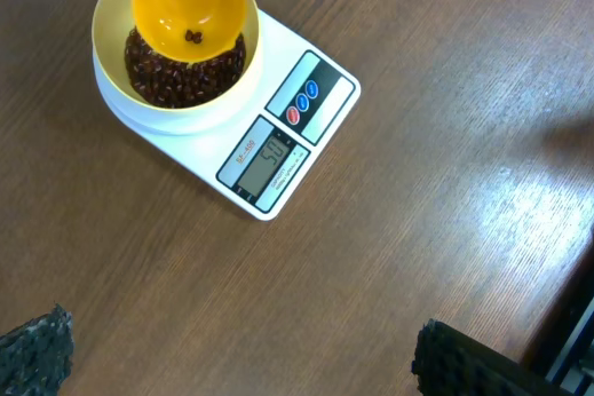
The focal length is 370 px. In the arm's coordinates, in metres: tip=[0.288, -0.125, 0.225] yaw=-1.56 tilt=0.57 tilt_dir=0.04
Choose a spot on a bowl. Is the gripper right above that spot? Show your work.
Bowl: at (187, 120)
Spot straight below the gripper: (253, 275)
Gap right in the picture ≈ -0.052 m
Gap up in the picture ≈ 0.121 m
Picture right, in the arm's axes = (cos(yaw), sin(yaw)) = (cos(-1.56), sin(-1.56)) = (0.011, -1.000)
Picture up, in the arm's axes = (-sin(yaw), cos(yaw)) = (1.000, 0.011)
Move = gap right * picture right + gap up * picture up = -0.052 * (0.011, -1.000) + 0.121 * (1.000, 0.011) = (0.120, 0.053) m
Goal = tip + move = (0.288, -0.125) + (0.120, 0.053) = (0.408, -0.072) m
Length of the move = sqrt(0.120^2 + 0.053^2) = 0.131 m
Lined up (within 0.02 m)? 0.131 >= 0.02, so no
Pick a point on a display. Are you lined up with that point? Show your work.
Display: at (274, 152)
Spot straight below the gripper: (253, 275)
Gap right in the picture ≈ 0.017 m
Gap up in the picture ≈ 0.105 m
Picture right, in the arm's axes = (cos(yaw), sin(yaw)) = (cos(-1.56), sin(-1.56)) = (0.011, -1.000)
Picture up, in the arm's axes = (-sin(yaw), cos(yaw)) = (1.000, 0.011)
Move = gap right * picture right + gap up * picture up = 0.017 * (0.011, -1.000) + 0.105 * (1.000, 0.011) = (0.105, -0.016) m
Goal = tip + move = (0.288, -0.125) + (0.105, -0.016) = (0.393, -0.141) m
Length of the move = sqrt(0.105^2 + (-0.016)^2) = 0.106 m
Lined up (within 0.02 m)? 0.106 >= 0.02, so no
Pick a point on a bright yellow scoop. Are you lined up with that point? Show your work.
Bright yellow scoop: at (222, 29)
Spot straight below the gripper: (253, 275)
Gap right in the picture ≈ -0.018 m
Gap up in the picture ≈ 0.152 m
Picture right, in the arm's axes = (cos(yaw), sin(yaw)) = (cos(-1.56), sin(-1.56)) = (0.011, -1.000)
Picture up, in the arm's axes = (-sin(yaw), cos(yaw)) = (1.000, 0.011)
Move = gap right * picture right + gap up * picture up = -0.018 * (0.011, -1.000) + 0.152 * (1.000, 0.011) = (0.152, 0.020) m
Goal = tip + move = (0.288, -0.125) + (0.152, 0.020) = (0.440, -0.105) m
Length of the move = sqrt(0.152^2 + 0.020^2) = 0.153 m
Lined up (within 0.02 m)? 0.153 >= 0.02, so no
